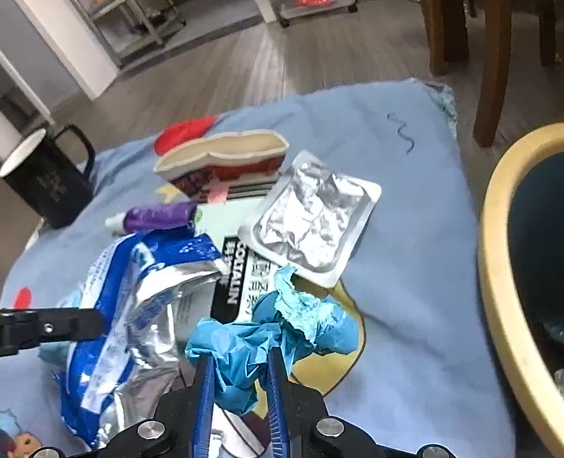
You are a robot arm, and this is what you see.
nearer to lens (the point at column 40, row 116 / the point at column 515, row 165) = the point at column 515, row 165
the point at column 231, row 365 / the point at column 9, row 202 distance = 1.875 m
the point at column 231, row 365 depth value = 0.117 m
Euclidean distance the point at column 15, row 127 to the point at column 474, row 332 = 3.293 m
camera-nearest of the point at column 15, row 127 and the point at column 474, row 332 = the point at column 474, row 332
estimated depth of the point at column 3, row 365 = 0.263 m
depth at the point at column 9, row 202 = 1.384 m
